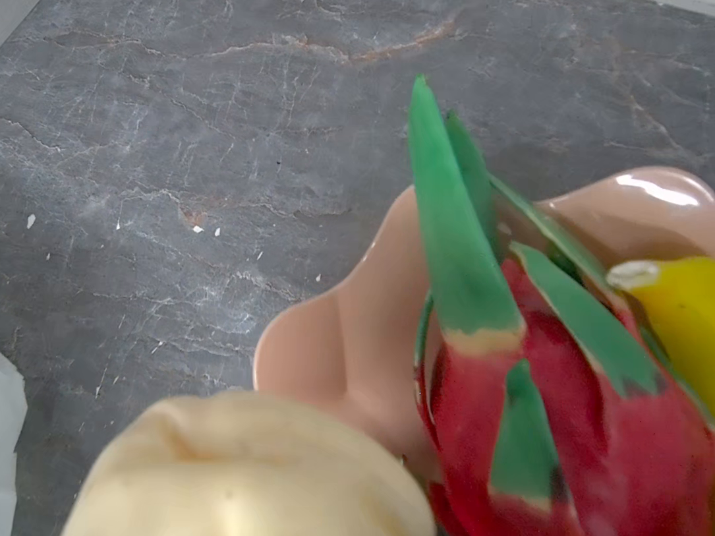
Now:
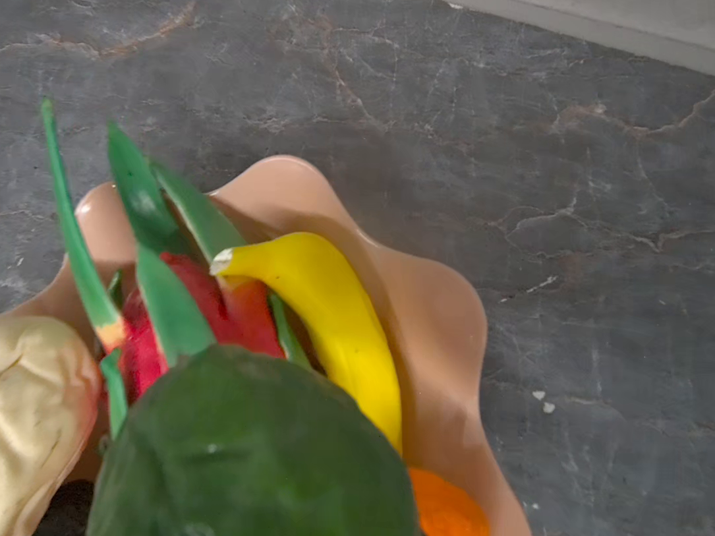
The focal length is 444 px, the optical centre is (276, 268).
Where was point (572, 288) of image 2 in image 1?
out of view
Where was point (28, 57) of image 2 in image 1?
[273, 55]
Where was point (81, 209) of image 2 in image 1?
[403, 202]
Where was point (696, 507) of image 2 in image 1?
out of view
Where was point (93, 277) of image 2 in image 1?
[491, 272]
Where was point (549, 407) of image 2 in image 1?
out of view
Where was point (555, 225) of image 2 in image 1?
out of view
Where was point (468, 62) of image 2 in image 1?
out of view
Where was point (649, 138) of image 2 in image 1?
out of view
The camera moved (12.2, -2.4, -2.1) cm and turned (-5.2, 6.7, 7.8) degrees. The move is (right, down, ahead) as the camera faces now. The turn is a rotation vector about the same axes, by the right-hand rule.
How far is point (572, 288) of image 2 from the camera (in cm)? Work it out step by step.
In image 1: out of view, so can't triangulate
Depth ≈ 24.6 cm
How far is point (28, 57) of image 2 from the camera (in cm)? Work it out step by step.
In image 1: (273, 55)
Lens distortion: small, but non-square pixels can throw off triangulation
Depth ≈ 32.6 cm
